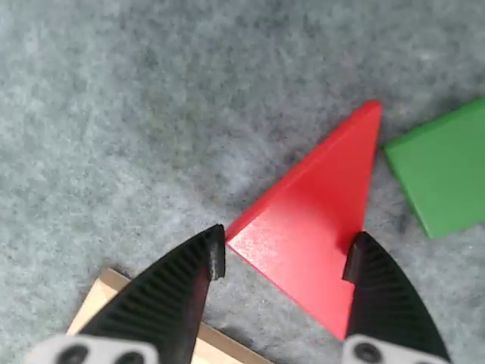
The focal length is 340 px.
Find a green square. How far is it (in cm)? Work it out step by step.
Position in the image: (447, 167)
Edge pixels: (432, 121), (478, 222)
Size in pixels = sqrt((478 - 432)^2 + (222 - 121)^2) = 111 px
True size ≈ 3.6 cm
Distance from the camera = focal length * true size / size in pixels = 340 * 3.6 / 111 = 11.0 cm
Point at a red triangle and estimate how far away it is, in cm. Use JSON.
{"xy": [314, 220], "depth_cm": 11.3}
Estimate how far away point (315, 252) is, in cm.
11.7
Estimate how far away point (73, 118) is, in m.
0.130
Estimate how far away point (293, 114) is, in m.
0.116
